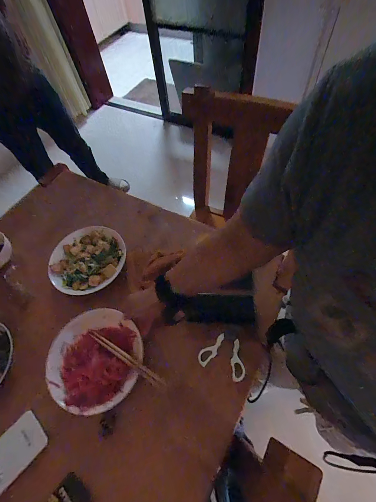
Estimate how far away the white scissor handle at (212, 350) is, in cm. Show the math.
Edges: (198, 362), (224, 336)
True size ~ 8.2 cm
Apparent size = sqrt((224 - 198)**2 + (362 - 336)**2) = 37 px
Focal length ~ 250 px
Depth = focal length * true size / apparent size = 250 * 8.2 / 37 = 55.4 cm
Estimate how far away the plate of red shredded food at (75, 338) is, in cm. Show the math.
Edges: (94, 309), (94, 415)
True size ~ 22.9 cm
Apparent size = 415 - 309 = 106 px
Depth = focal length * true size / apparent size = 250 * 22.9 / 106 = 54.0 cm
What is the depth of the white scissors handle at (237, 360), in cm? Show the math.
Edges: (235, 339), (240, 382)
True size ~ 9.4 cm
Apparent size = sqrt((240 - 235)**2 + (382 - 339)**2) = 43 px
Depth = focal length * true size / apparent size = 250 * 9.4 / 43 = 54.7 cm
